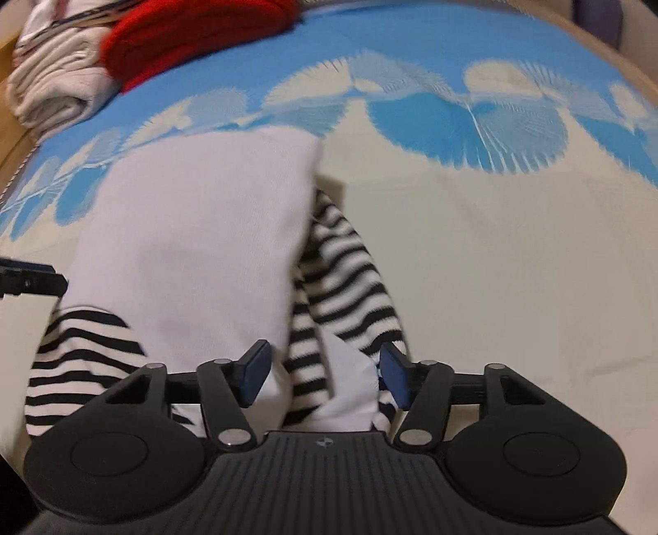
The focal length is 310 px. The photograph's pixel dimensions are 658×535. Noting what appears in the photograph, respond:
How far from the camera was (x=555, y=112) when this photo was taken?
286 mm

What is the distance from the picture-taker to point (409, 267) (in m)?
0.22

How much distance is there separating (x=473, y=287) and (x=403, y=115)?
9.03 inches

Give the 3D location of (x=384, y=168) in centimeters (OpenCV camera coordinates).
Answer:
(5.5, -10.3, 27.6)

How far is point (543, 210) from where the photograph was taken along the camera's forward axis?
0.721ft

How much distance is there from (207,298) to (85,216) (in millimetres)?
384

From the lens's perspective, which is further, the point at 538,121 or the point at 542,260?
the point at 538,121

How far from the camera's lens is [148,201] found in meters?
0.20

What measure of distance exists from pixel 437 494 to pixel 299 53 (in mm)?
670

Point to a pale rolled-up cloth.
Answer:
[57, 82]

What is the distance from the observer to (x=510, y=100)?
12.18 inches

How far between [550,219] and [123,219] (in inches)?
14.15

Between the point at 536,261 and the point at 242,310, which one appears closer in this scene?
the point at 242,310

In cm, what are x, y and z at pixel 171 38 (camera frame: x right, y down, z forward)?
(-42.5, -65.0, 57.0)

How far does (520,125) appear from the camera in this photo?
28.0 cm

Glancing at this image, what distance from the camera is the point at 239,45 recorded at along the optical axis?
25.09 inches

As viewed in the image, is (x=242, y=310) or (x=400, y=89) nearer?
(x=242, y=310)

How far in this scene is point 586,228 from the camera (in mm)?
202
